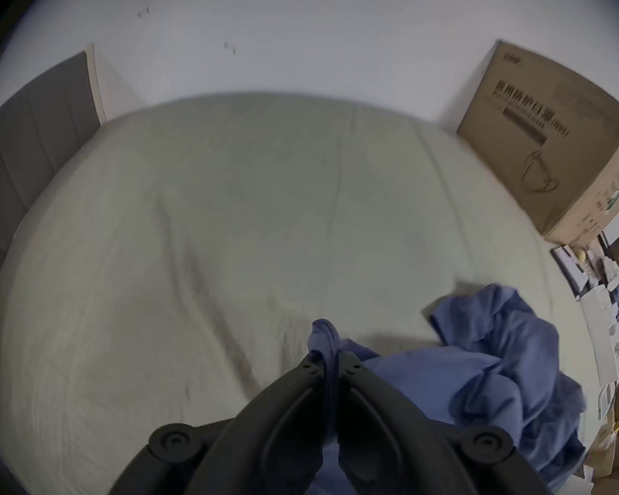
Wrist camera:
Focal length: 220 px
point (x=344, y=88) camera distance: 63.3cm
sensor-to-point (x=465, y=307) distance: 20.6cm
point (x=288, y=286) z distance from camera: 21.6cm
